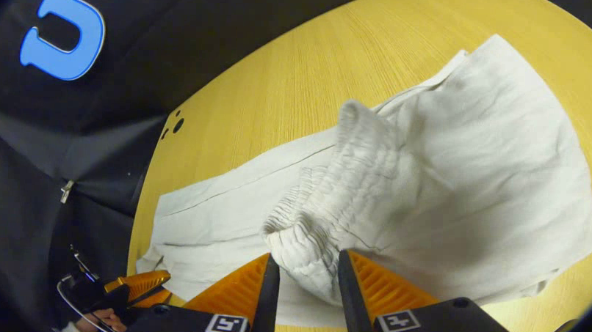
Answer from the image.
depth reading for point [119, 135] (centimeters) ... 59
depth of point [100, 145] (centimeters) ... 57
sensor-to-point [156, 100] distance (centimeters) ... 56
point [156, 100] to point [158, 24] straight line (centimeters) ... 27
point [114, 220] range from camera (centimeters) ... 67
